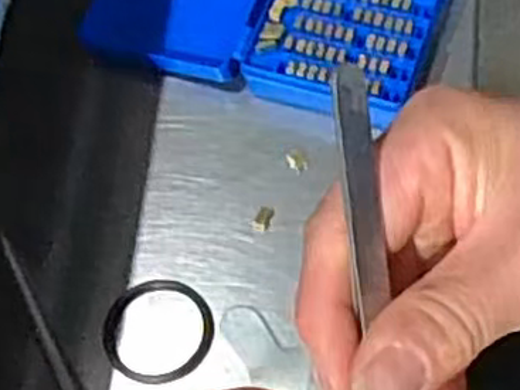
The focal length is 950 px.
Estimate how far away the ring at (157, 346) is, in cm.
35.7
